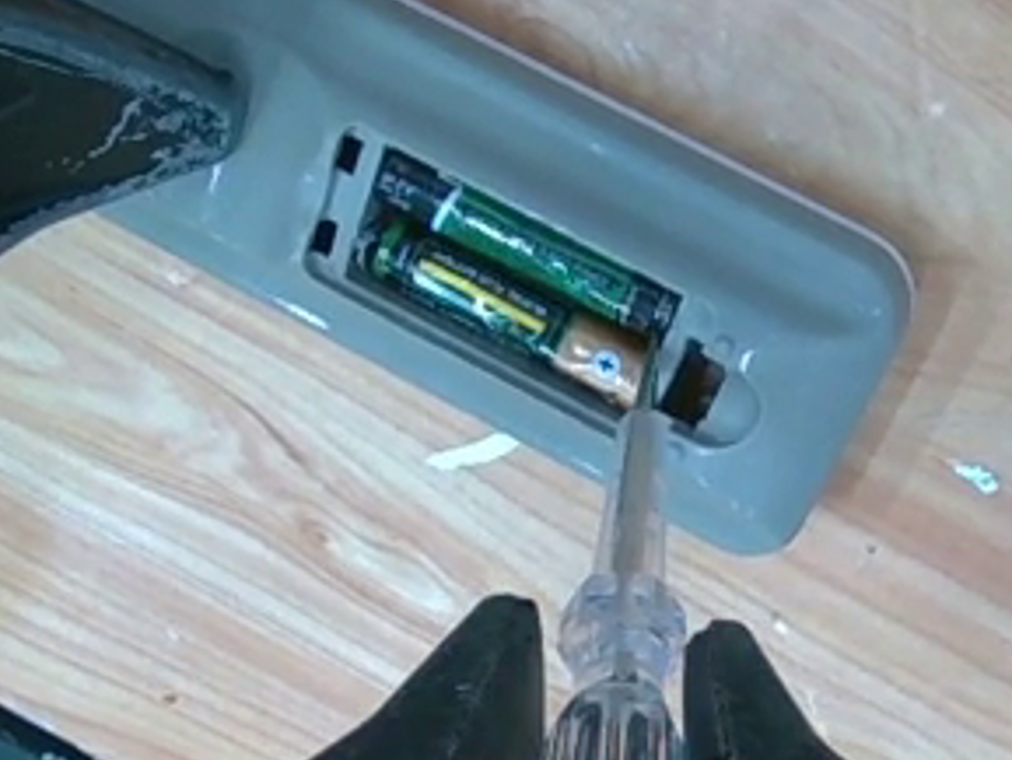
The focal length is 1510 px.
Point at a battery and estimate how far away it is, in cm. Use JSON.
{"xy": [421, 194], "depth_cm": 20.2}
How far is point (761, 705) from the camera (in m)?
0.11
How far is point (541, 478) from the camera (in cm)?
23.7
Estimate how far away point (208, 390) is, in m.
0.25
